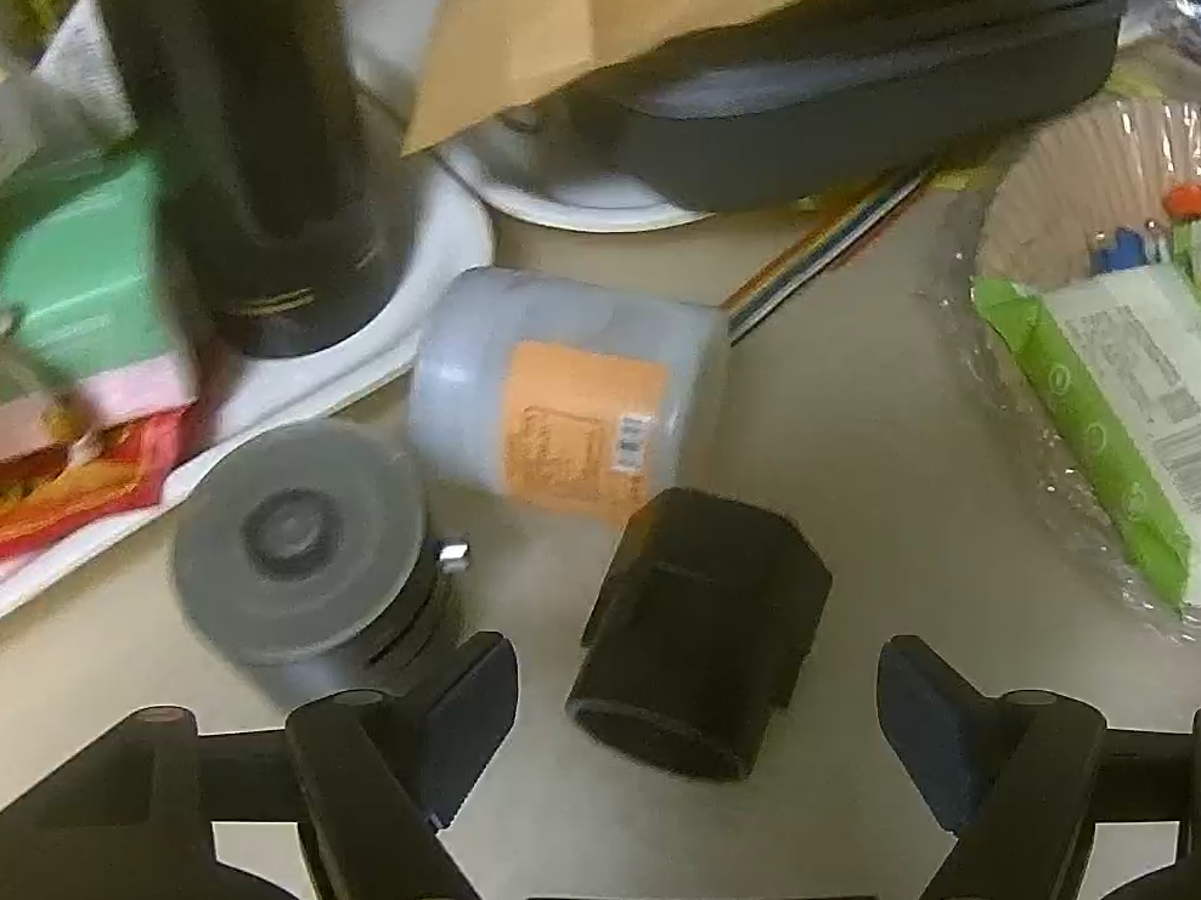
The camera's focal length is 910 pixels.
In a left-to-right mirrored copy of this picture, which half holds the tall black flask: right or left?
Right
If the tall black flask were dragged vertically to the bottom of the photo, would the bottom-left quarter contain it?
Yes
